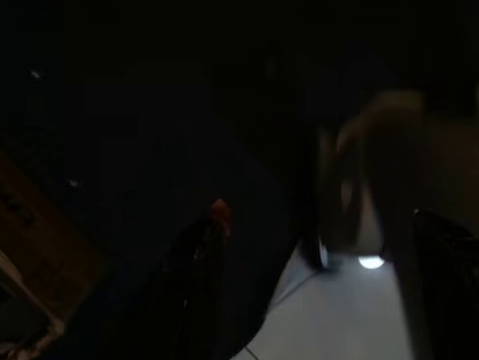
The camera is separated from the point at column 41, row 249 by 20.5 inches.
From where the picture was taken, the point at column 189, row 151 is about 23.2 inches away.
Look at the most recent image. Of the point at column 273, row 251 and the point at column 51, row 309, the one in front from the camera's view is the point at column 51, row 309.
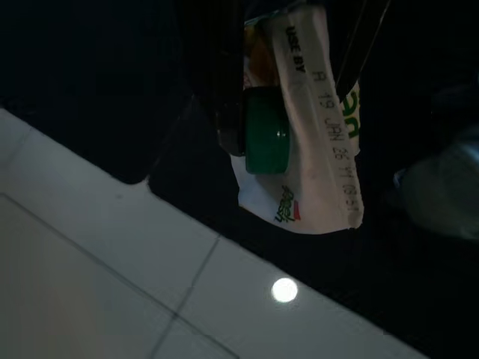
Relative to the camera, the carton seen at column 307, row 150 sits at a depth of 2.9 inches.
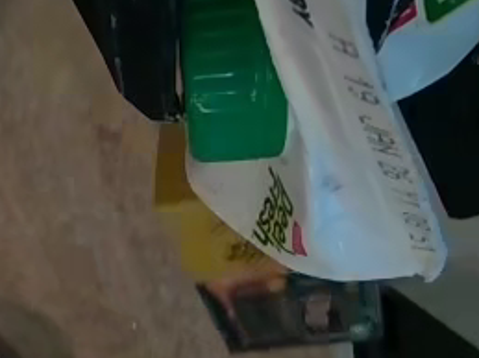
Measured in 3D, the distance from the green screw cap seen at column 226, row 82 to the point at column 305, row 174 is 0.6 inches.
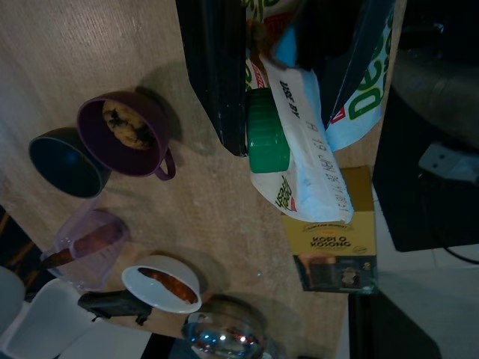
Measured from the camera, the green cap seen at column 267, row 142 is 3.2 inches away.
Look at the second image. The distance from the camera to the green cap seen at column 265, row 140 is 3.1 inches.
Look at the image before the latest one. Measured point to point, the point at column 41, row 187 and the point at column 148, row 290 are 4.9 inches apart.
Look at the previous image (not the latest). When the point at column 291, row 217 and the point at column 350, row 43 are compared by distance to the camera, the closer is the point at column 350, row 43.
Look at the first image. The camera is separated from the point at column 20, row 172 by 23.2 inches.
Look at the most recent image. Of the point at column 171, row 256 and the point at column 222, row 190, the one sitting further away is the point at column 171, row 256.
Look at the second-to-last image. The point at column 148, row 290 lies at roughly 21.2 inches from the camera.
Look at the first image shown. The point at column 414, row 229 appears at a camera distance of 4.2 inches.
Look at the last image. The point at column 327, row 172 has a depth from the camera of 3.0 inches.
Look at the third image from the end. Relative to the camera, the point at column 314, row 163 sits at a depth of 3.0 inches.
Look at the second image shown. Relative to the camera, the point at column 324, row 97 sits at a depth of 2.7 inches.
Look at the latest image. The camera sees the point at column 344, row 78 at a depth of 2.5 inches.
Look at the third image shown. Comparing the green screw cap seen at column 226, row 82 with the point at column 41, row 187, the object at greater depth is the point at column 41, row 187.
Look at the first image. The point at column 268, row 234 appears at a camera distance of 24.1 inches.
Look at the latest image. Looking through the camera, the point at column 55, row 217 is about 22.7 inches away.
